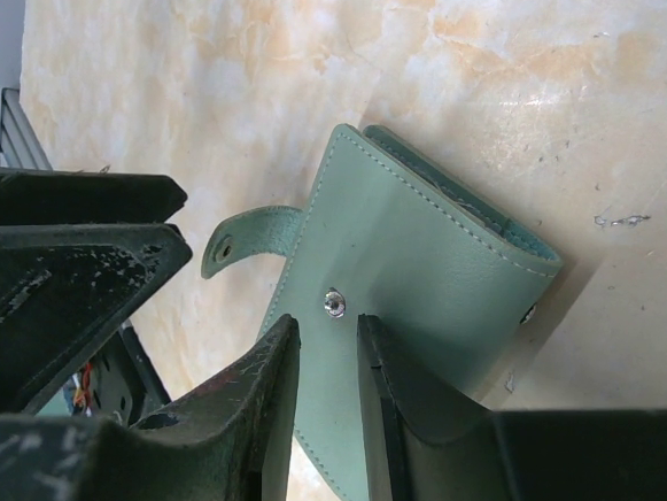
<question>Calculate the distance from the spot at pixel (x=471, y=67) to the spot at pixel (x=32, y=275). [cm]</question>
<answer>13.0</answer>
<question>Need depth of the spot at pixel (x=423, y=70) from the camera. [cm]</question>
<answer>14.7</answer>
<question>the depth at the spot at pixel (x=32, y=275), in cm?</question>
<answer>13.0</answer>
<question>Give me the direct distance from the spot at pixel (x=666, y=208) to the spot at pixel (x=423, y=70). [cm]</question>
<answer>7.6</answer>
